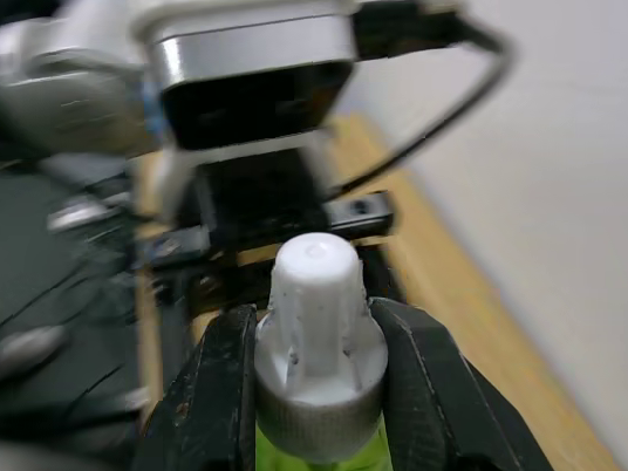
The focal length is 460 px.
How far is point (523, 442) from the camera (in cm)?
6.1
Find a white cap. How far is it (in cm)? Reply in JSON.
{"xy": [320, 354], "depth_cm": 7.7}
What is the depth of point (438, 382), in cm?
6.7
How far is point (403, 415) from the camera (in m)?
0.07
